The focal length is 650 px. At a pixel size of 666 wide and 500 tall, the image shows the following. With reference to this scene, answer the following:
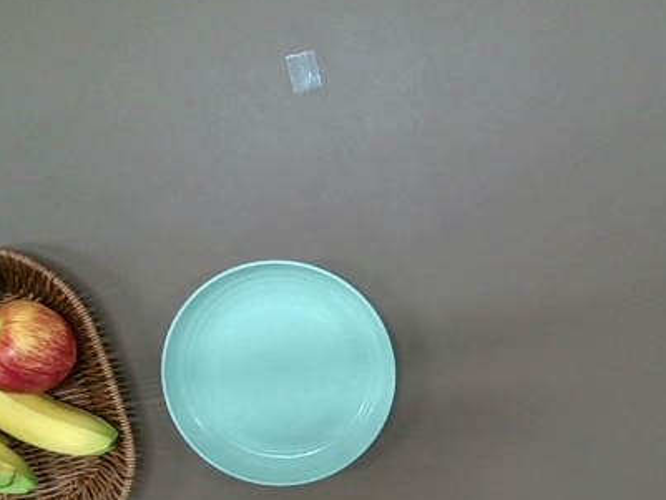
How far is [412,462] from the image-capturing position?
1.851ft

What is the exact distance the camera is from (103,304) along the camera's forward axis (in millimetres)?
564

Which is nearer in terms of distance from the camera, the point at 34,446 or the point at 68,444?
the point at 68,444

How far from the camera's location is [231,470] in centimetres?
54.9

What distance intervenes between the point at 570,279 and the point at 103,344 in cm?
40.9

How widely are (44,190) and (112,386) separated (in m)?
0.17

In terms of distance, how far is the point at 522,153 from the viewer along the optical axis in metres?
0.54

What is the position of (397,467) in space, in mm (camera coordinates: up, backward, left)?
(-197, -565, -59)

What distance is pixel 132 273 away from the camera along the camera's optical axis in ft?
1.84

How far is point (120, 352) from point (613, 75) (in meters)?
0.48

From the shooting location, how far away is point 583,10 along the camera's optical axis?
0.53 metres

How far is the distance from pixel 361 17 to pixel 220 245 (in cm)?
21.8

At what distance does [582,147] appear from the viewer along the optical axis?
0.54 m

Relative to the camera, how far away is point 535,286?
1.793ft

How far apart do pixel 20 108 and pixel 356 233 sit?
11.59 inches

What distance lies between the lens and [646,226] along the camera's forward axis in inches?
21.19

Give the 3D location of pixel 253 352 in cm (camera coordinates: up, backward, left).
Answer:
(-9.0, -55.7, 6.9)

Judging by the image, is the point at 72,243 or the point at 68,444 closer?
the point at 68,444

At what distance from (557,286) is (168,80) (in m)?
0.37

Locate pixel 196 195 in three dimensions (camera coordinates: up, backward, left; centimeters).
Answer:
(4.5, -55.2, 11.4)
